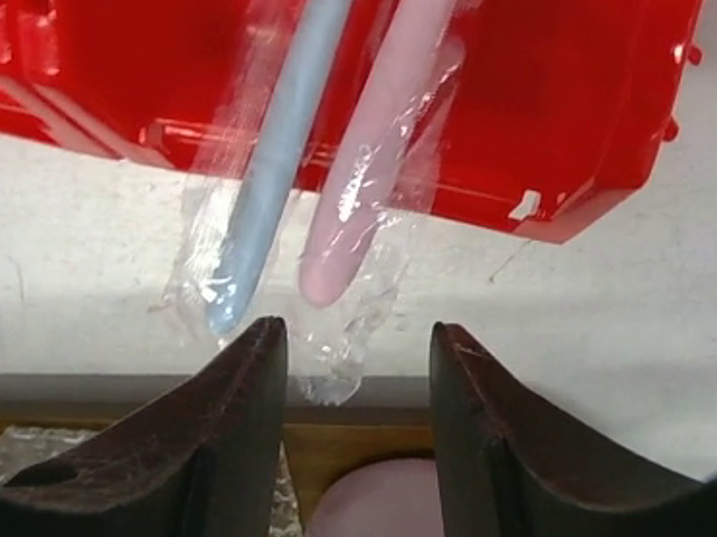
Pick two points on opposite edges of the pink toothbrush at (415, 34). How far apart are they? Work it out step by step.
Physical size ≈ 1.1 cm
Edges: (392, 25), (440, 44)
Size in pixels = √((440 - 392)² + (44 - 25)²) = 52 px
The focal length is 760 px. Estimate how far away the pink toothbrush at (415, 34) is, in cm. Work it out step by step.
Depth = focal length × physical size / size in pixels = 760 × 1.1 / 52 = 16.1 cm
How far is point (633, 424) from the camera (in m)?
0.260
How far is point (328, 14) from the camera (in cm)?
16.4
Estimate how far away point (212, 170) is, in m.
0.179
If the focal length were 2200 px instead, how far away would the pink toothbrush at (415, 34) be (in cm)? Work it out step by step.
Depth = focal length × physical size / size in pixels = 2200 × 1.1 / 52 = 46.5 cm
